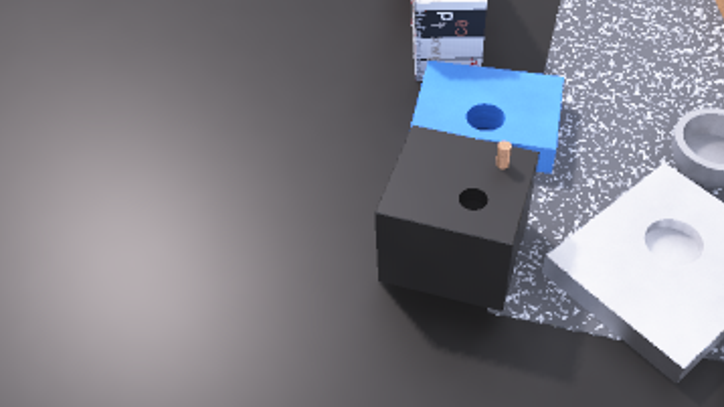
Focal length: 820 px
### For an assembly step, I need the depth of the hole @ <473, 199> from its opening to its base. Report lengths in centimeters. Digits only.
1

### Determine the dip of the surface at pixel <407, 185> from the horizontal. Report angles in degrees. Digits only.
0

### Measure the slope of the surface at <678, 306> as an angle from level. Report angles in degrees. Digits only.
0

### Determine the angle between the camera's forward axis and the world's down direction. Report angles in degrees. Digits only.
41

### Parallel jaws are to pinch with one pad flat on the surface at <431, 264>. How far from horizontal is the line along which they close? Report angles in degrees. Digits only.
0

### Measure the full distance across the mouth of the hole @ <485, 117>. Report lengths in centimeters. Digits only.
2

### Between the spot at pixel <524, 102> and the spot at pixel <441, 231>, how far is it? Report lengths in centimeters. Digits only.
14

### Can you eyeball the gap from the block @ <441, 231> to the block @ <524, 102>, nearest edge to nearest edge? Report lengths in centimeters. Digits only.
3

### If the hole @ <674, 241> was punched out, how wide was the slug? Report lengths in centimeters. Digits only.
3

